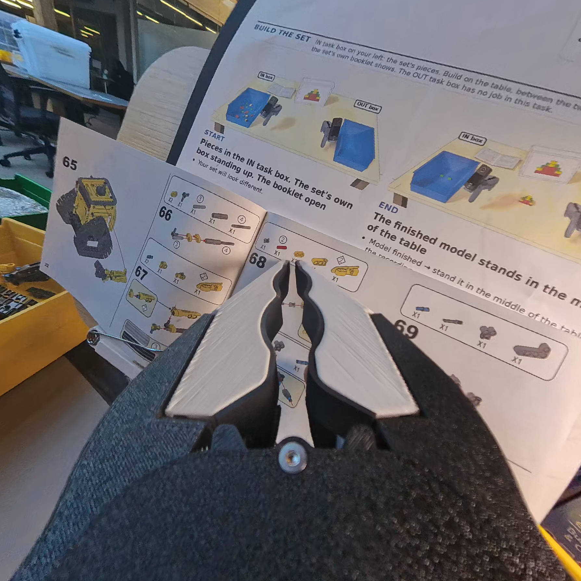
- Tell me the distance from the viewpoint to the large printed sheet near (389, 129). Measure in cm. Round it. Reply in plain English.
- The distance from the camera to the large printed sheet near (389, 129) is 15 cm.
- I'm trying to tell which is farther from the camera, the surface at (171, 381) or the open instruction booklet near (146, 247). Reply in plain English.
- Of the two, the surface at (171, 381) and the open instruction booklet near (146, 247), the farther is the open instruction booklet near (146, 247).
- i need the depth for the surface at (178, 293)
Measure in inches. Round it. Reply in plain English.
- Seen from the camera, the surface at (178, 293) lies at a depth of 7 in.
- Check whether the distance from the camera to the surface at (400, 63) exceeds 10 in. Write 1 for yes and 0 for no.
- 0
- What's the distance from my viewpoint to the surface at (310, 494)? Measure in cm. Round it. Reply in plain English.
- The camera sees the surface at (310, 494) at a depth of 5 cm.
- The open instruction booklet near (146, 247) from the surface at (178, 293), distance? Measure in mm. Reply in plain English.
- The distance separating the open instruction booklet near (146, 247) and the surface at (178, 293) is roughly 42 mm.
